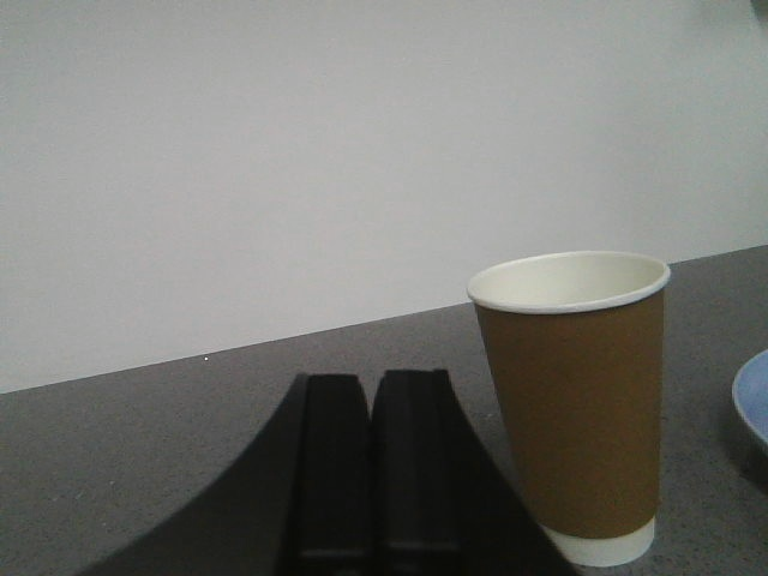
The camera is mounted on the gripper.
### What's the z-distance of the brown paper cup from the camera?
24.5 centimetres

